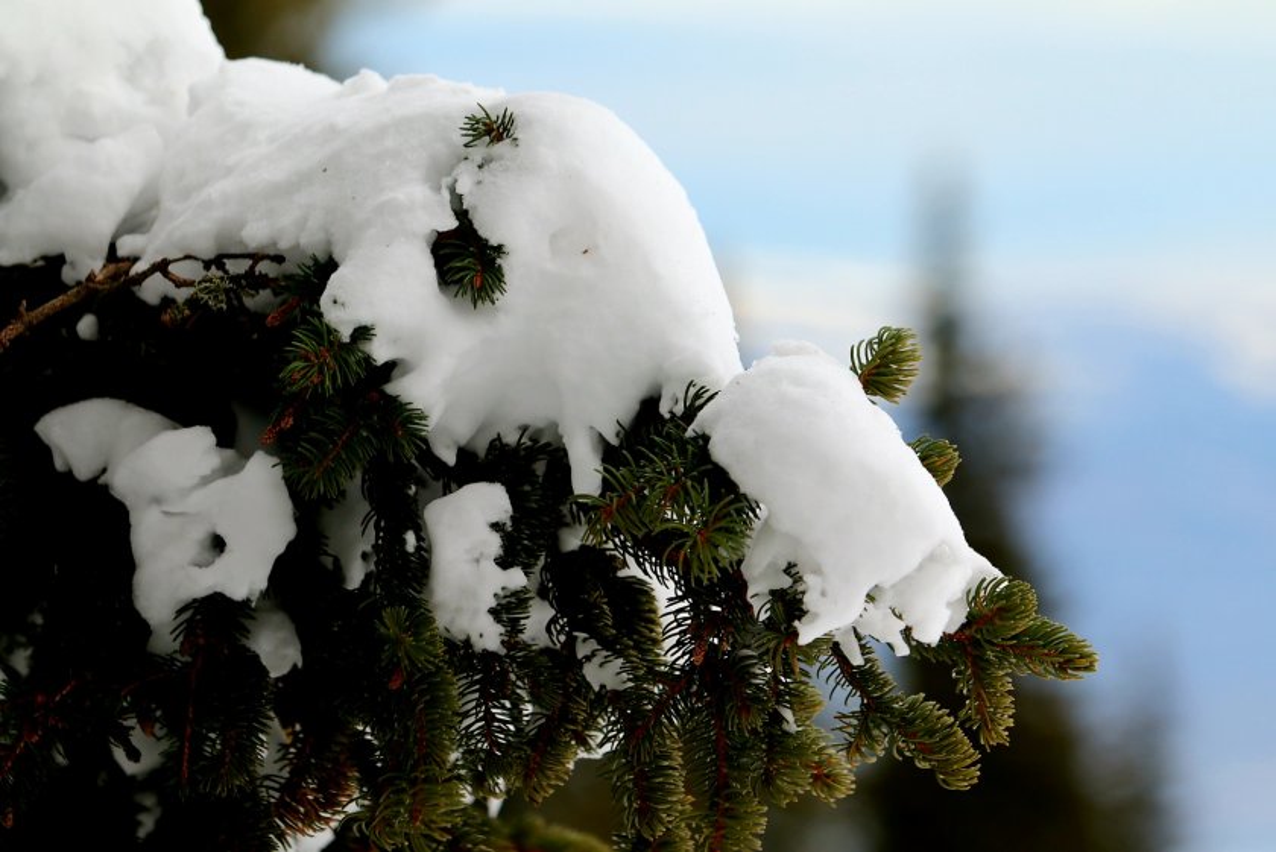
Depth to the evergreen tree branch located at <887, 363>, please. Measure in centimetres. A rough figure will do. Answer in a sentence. The depth is 106cm.
